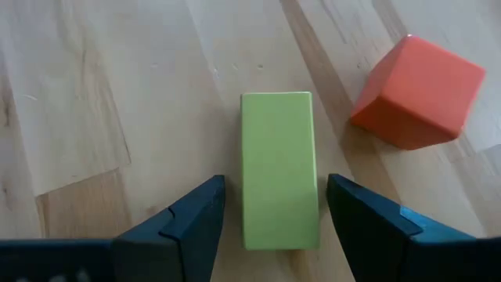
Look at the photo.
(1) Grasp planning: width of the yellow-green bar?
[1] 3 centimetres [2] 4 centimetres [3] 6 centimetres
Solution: [1] 3 centimetres
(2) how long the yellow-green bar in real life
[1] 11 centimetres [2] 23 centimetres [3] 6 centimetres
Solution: [3] 6 centimetres
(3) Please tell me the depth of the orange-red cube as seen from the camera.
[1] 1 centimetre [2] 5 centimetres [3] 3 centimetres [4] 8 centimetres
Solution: [4] 8 centimetres
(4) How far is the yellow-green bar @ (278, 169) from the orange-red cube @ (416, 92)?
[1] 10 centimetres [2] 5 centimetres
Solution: [2] 5 centimetres
